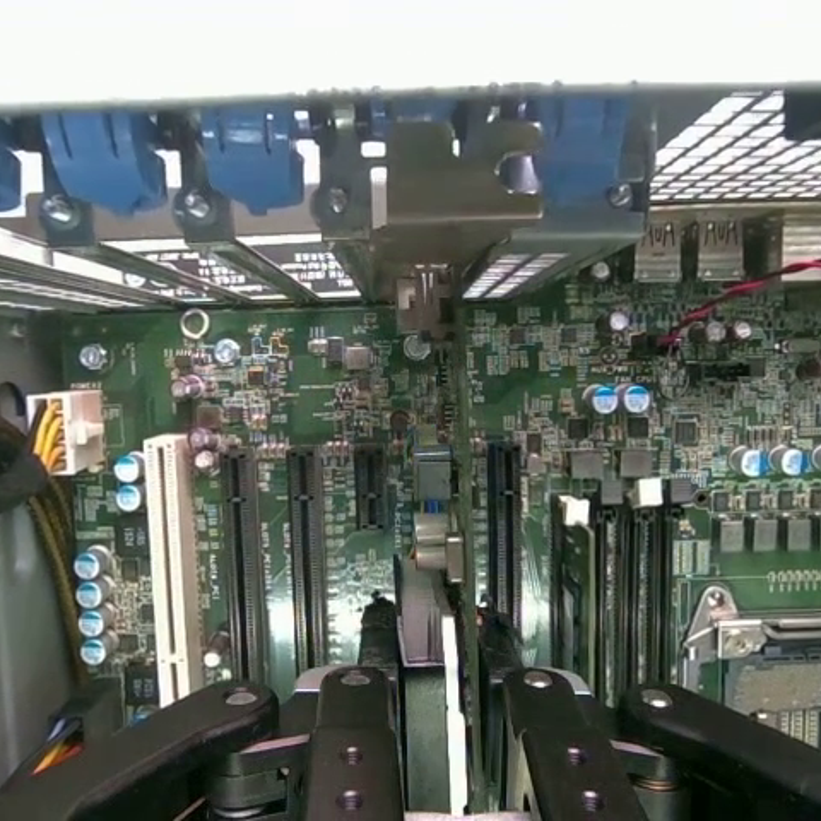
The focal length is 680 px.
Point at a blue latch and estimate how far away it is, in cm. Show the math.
Location: (252, 154)
Edge pixels: (206, 165), (299, 155)
Span in the image = √((299 - 206)² + (165 - 155)²) = 94 px
True span ≈ 1.2 cm
Distance from the camera = focal length · true span / span in the image = 680 · 1.2 / 94 = 8.7 cm
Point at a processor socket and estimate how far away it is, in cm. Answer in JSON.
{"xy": [789, 676], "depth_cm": 21.3}
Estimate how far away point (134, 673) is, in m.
0.212
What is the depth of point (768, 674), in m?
0.213
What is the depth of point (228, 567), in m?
0.212
